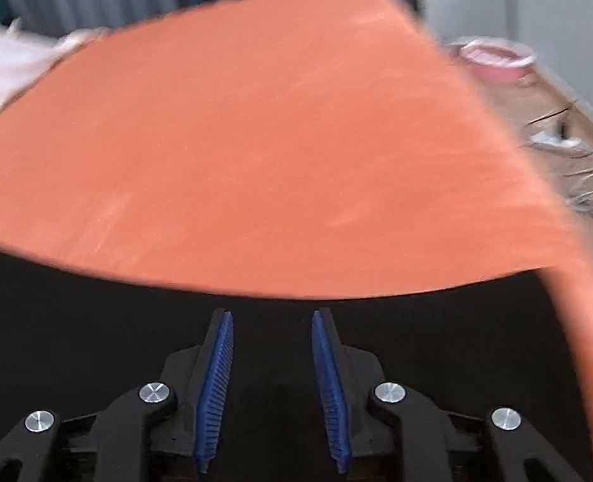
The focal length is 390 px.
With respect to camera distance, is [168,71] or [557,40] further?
[557,40]

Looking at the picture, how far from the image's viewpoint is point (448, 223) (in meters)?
0.269

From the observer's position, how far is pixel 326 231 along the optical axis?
0.290 metres

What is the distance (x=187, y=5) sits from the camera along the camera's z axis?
1.724 m

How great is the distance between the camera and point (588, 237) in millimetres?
810

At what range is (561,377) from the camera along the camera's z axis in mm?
163

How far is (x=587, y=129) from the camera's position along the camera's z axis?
3.689 feet

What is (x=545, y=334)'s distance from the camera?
0.603 ft

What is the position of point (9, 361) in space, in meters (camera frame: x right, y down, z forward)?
(-0.229, 0.101, 0.242)

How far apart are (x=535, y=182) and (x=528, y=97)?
1473 millimetres

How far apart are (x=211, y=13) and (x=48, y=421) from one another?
1398 millimetres

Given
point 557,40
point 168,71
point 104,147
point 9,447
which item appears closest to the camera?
point 9,447

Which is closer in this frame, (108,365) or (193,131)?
(108,365)

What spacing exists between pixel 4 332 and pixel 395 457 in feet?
1.108

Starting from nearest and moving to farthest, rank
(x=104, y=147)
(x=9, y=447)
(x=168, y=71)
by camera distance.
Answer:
(x=9, y=447), (x=104, y=147), (x=168, y=71)

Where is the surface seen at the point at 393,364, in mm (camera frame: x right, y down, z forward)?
(52, 65, 195)

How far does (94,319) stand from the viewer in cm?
26.6

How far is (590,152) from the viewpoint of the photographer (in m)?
1.036

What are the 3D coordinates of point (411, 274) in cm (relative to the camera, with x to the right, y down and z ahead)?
(7.4, 2.2, 24.2)

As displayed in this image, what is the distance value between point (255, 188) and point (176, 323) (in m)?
0.148

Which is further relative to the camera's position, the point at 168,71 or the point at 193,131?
the point at 168,71

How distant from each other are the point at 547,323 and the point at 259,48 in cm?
69.3

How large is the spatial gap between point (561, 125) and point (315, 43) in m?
1.003
